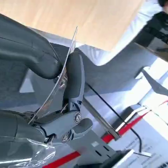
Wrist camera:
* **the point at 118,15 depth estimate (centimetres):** 47.7
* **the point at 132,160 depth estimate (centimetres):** 512.2
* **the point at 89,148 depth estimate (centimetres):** 102.8
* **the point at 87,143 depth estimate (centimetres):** 105.3
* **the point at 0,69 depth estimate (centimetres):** 111.4
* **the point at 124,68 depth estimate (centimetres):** 286.7
